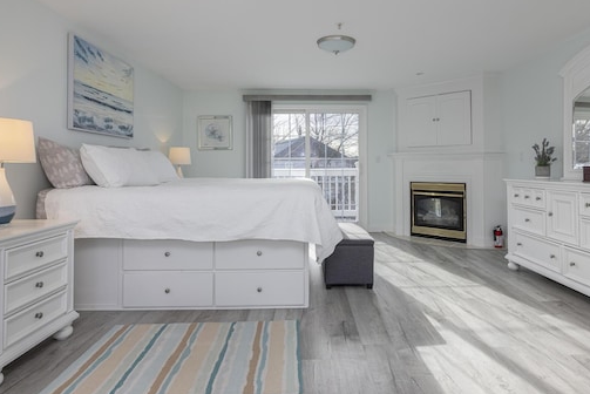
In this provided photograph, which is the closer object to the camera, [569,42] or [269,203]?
[269,203]

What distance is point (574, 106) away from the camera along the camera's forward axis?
10.2 ft

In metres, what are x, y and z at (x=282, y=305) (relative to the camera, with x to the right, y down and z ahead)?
(-0.08, 0.77, 2.56)

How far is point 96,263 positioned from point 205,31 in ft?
6.94

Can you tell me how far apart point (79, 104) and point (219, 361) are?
246 centimetres

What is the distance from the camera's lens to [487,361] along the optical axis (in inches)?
69.7

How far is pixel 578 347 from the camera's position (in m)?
1.87

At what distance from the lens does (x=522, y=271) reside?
3.27 meters

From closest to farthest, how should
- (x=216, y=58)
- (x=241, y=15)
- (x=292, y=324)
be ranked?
(x=292, y=324), (x=241, y=15), (x=216, y=58)

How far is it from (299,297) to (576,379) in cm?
161

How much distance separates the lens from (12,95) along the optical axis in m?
2.46

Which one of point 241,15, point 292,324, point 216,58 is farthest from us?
point 216,58

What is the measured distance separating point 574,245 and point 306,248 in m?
2.04

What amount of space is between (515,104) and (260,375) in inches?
166

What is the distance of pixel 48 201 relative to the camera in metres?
2.47

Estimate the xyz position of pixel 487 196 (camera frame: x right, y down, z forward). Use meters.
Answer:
(2.53, -0.01, 4.40)

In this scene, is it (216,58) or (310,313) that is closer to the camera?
(310,313)

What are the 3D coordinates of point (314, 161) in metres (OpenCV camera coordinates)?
(0.34, -0.59, 5.60)

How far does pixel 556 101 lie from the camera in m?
3.39

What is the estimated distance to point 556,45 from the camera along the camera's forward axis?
3.29m

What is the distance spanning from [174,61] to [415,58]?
2.76m

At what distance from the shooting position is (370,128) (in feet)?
17.7
